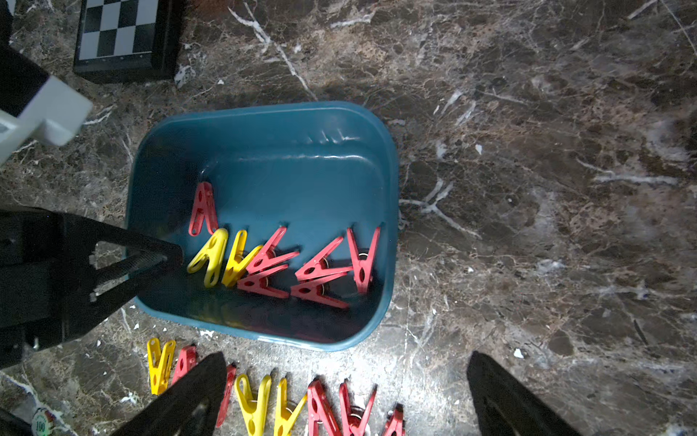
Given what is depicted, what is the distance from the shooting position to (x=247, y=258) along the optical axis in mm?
248

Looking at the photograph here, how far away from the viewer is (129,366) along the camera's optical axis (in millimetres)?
300

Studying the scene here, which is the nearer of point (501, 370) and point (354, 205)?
point (501, 370)

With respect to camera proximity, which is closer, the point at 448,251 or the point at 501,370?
the point at 501,370

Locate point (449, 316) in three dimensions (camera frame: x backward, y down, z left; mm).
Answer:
(-209, 74, -89)

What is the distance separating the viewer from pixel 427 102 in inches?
8.85

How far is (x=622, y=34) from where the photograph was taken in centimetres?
18.8

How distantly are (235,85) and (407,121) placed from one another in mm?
203

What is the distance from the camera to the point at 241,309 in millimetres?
221

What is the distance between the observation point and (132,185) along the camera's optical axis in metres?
0.224

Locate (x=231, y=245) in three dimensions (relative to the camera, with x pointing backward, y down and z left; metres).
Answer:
(-0.268, 0.022, 0.123)

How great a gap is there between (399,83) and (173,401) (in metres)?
0.257

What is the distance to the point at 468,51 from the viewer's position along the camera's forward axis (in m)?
0.218

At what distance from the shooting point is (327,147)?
23.8 centimetres

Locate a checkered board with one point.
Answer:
(117, 33)

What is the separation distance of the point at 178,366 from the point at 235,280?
11.4 centimetres

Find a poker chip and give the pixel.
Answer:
(40,426)

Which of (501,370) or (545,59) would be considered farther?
(545,59)

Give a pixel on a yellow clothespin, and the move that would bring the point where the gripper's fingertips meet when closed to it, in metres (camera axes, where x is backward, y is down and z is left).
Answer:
(209, 260), offset (-0.162, -0.015, 0.143)

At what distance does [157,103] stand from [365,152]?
28.7cm
